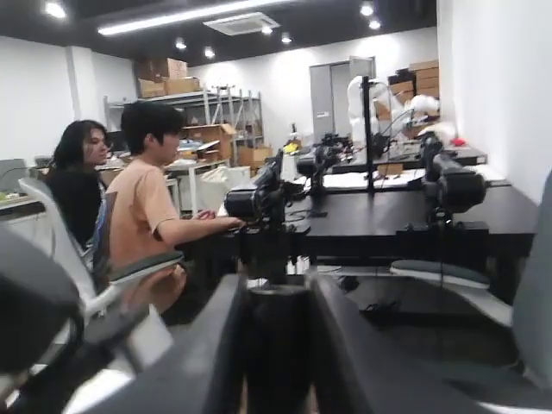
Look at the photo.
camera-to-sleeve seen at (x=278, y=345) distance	0.10 m.
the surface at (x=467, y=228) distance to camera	1.21 m.
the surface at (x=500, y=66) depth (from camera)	2.13 m.
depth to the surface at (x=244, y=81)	7.05 m.
